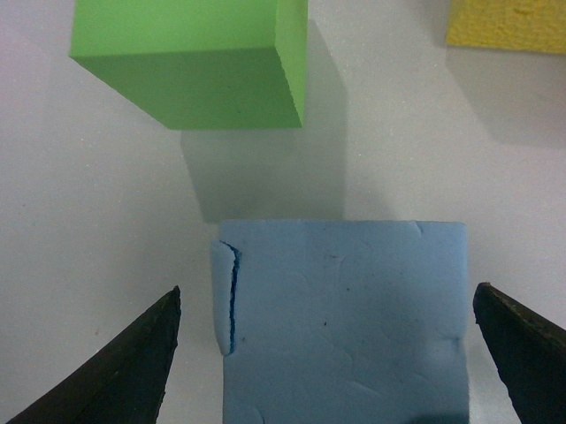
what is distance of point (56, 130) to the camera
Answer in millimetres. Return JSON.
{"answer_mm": 177}
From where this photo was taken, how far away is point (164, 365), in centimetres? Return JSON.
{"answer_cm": 8.8}
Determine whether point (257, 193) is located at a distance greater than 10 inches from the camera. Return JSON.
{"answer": false}
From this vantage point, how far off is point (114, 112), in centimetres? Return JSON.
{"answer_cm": 17.3}
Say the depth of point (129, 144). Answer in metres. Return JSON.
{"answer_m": 0.170}
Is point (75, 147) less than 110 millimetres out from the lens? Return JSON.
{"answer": false}
